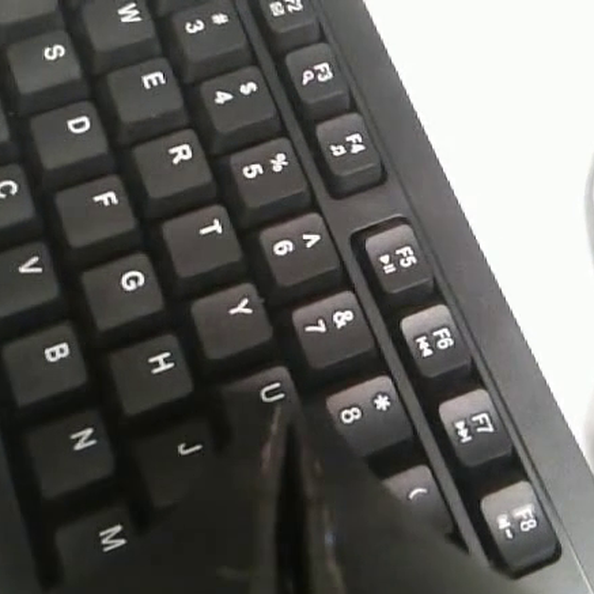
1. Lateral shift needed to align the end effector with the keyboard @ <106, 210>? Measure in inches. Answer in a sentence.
Measured sideways from the fingers, the position of the keyboard @ <106, 210> is 1.5 inches to the left.
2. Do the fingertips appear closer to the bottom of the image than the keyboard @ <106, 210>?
Yes.
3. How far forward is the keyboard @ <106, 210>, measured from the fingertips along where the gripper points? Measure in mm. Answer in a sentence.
Moving straight along its axis, the tool tip reaches the level of the keyboard @ <106, 210> after 42 millimetres.
